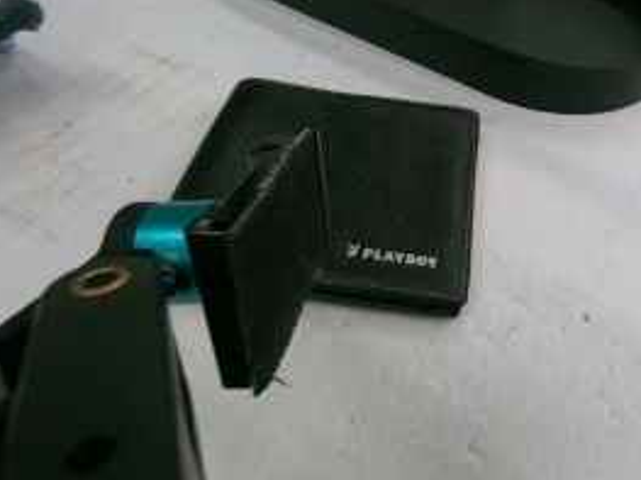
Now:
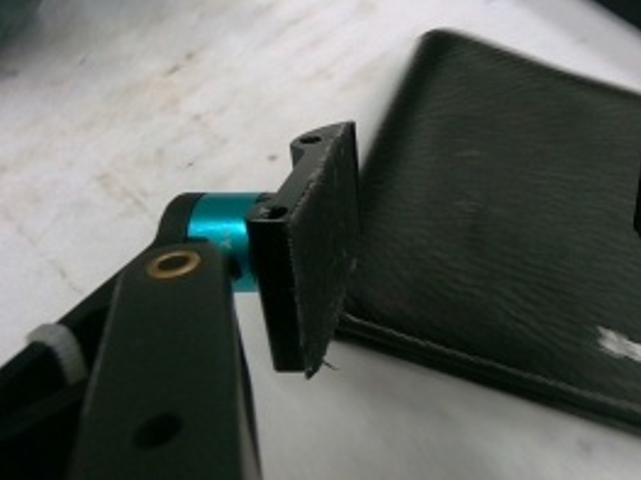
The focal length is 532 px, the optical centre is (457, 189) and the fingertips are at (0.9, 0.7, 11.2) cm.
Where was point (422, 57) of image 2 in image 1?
[235, 98]
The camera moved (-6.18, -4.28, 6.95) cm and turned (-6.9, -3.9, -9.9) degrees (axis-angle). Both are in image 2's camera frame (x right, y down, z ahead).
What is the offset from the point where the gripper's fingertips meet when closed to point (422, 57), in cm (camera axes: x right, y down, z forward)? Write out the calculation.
Same point in image 1: (235, 98)
Lens distortion: small
Without the rotation = (235, 98) rotated by (6.9, 3.9, 9.9) degrees = (294, -1)
Shift in x = 294 − 422 = -128 px
Pixels from centre = 294 − 457 = -163 px
Depth = (focal length × move right − pixels from centre × move ahead) ÷ shift = (532 × (-6.18) − (-163) × 6.95) ÷ (-128) = (-3287.76 − (-1132.85)) ÷ (-128) = -2154.91 ÷ (-128) = 16.8 cm
Right of the camera = (x − centre x) × depth ÷ focal length = (422 − 457) × 16.8 ÷ 532 = -1.1 cm
Down from the camera = (y − centre y) × depth ÷ focal length = (57 − 189) × 16.8 ÷ 532 = -4.2 cm
Offset = (right, down, depth) − fingertips = (-1.1, -4.2, 16.8) − (0.9, 0.7, 11.2) = (-2.0, -4.9, 5.6) cm
If I closed now, would that point be between the fingertips? no
